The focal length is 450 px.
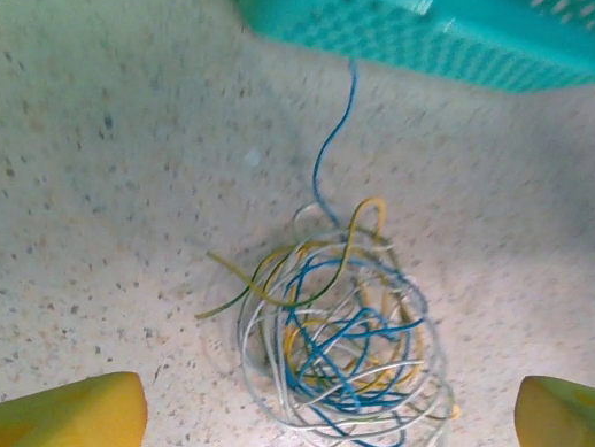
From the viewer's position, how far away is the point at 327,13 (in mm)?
176

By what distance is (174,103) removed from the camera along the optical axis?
0.204 metres

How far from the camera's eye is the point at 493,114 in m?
0.288

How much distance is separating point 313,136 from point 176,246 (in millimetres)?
88

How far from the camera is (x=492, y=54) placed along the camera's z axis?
0.206 metres

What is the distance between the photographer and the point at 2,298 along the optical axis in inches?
6.67

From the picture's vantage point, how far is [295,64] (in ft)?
0.758

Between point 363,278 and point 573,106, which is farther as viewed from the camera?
point 573,106

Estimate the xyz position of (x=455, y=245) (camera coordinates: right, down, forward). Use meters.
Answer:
(0.094, 0.013, 0.262)

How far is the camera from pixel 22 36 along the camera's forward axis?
0.598 ft

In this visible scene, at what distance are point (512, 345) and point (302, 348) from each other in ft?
0.485

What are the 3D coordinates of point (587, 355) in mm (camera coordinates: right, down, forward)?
(206, 94, 301)

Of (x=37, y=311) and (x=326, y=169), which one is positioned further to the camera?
(x=326, y=169)

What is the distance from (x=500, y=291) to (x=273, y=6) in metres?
0.210

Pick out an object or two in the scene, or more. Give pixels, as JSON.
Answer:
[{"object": "cables", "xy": [334, 339]}]

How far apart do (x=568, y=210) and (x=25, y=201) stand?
0.327m

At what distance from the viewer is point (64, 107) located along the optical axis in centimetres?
18.6

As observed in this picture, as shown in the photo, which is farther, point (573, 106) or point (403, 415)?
point (573, 106)
